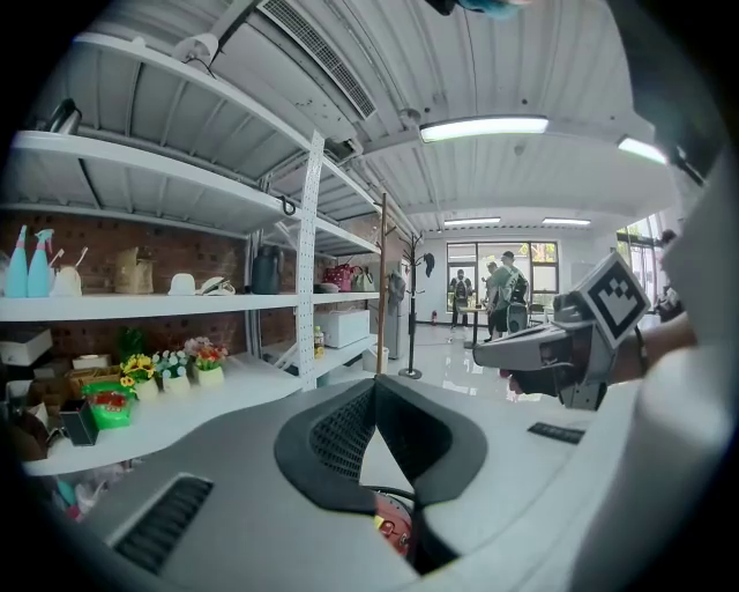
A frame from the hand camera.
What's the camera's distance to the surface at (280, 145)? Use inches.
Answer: 27.9 inches
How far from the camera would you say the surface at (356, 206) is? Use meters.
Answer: 1.532 meters
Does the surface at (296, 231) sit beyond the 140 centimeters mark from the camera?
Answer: no
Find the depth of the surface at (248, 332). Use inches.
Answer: 41.9 inches
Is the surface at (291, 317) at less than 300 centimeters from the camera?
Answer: yes
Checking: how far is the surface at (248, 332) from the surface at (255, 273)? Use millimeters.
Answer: 641 millimeters
